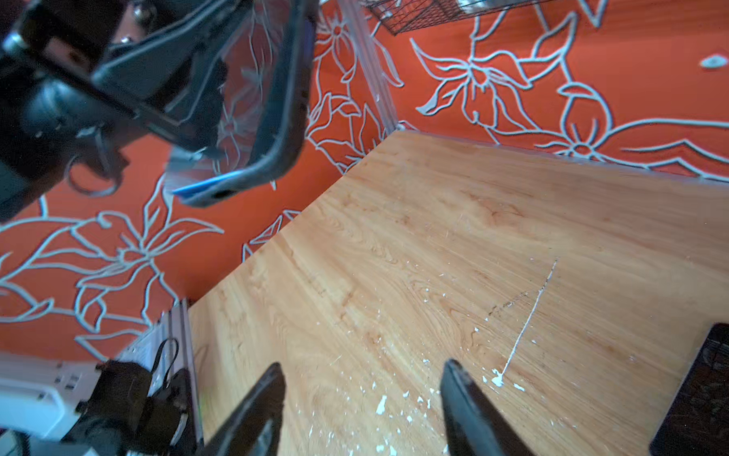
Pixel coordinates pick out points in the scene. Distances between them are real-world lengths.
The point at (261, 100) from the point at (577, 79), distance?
Around 51.9 centimetres, point to point.
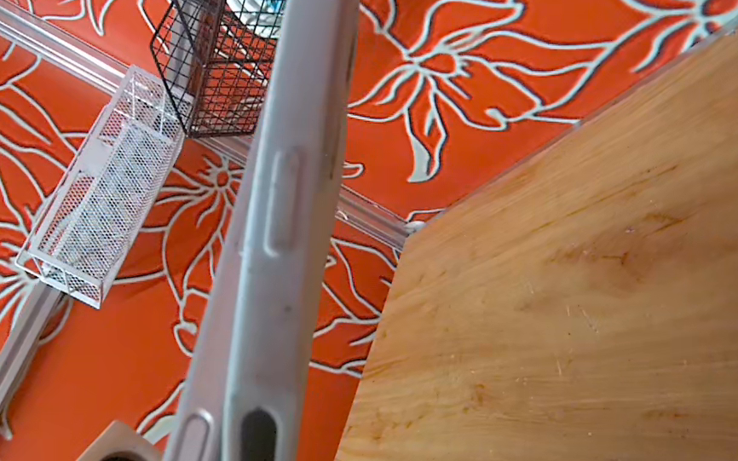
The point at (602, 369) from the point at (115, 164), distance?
Around 52.5 centimetres, point to point.
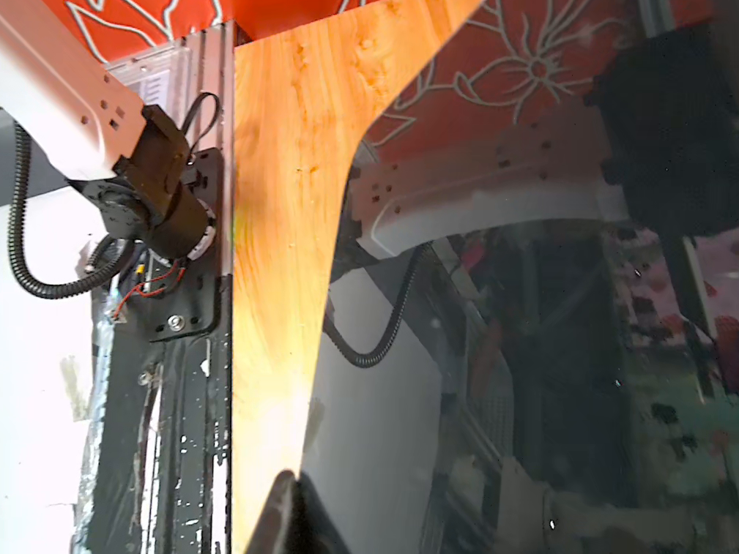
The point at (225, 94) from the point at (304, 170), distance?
Around 16.8 centimetres, point to point.
